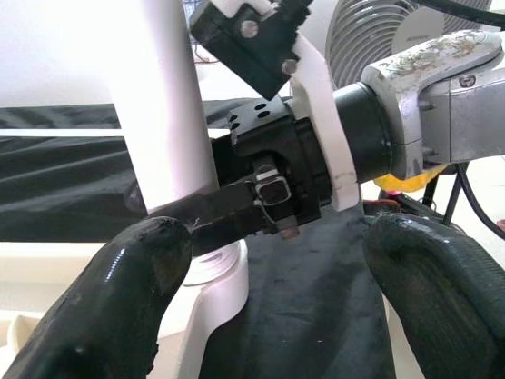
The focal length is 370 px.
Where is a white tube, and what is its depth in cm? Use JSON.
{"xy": [152, 74], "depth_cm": 14.6}
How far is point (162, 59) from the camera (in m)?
0.144
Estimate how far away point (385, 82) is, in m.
0.153
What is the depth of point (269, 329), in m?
0.215
